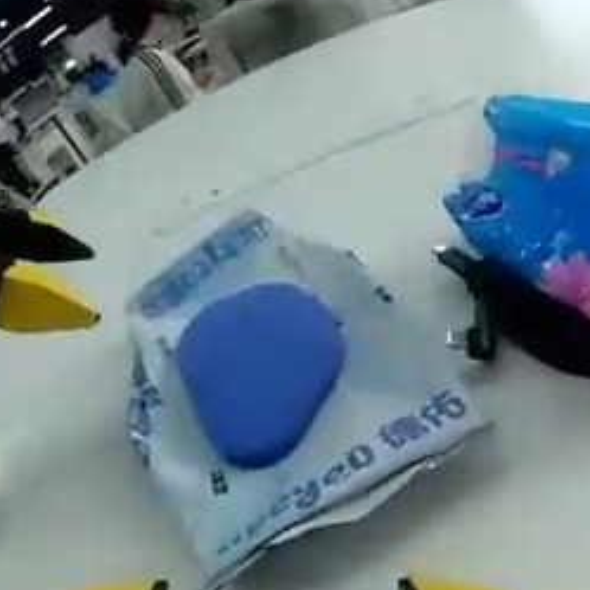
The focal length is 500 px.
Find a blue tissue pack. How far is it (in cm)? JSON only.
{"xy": [361, 415], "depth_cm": 16.7}
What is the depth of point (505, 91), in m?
0.320
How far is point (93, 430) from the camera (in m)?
0.262
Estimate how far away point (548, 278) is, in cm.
13.5
